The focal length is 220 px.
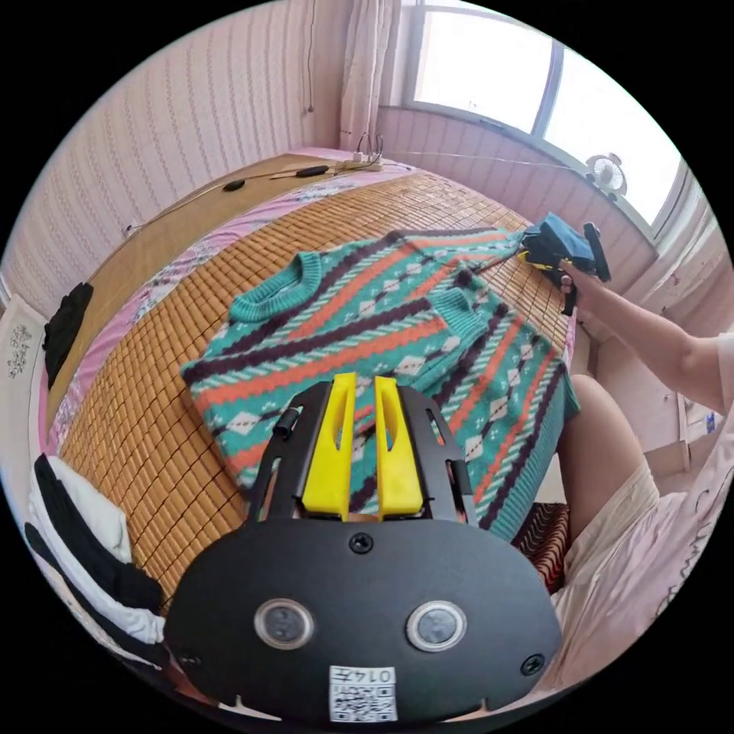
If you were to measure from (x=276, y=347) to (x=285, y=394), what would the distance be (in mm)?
125

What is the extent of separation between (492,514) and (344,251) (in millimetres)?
829

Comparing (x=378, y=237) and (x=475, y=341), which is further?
(x=378, y=237)

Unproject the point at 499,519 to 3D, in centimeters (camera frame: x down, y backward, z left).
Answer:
(32.0, -36.2, -28.6)

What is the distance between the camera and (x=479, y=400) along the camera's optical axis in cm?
47.6

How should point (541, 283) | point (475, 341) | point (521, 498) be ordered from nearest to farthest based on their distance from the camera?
point (521, 498)
point (475, 341)
point (541, 283)

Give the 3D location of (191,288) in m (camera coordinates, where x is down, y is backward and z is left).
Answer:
(-0.321, -0.600, 0.669)

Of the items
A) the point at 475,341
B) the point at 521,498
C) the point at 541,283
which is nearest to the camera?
the point at 521,498

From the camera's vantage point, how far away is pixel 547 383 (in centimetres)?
50.4

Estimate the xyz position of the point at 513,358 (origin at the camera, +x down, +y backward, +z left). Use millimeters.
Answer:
(-44, -525, -399)

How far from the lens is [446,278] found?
62.1 cm

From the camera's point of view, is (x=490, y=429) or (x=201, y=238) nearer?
(x=490, y=429)

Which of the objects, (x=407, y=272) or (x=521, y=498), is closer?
(x=521, y=498)

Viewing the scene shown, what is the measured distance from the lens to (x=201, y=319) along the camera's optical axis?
1.787ft

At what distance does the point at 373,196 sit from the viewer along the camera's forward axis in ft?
3.003

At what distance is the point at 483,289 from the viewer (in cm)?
59.5

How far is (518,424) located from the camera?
0.443 m

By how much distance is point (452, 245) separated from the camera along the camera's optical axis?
721mm

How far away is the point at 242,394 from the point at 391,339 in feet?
1.195

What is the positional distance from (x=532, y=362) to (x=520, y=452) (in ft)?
0.897

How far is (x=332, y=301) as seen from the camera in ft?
1.861

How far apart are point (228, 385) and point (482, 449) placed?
58.6cm

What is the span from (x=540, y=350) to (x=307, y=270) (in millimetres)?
760
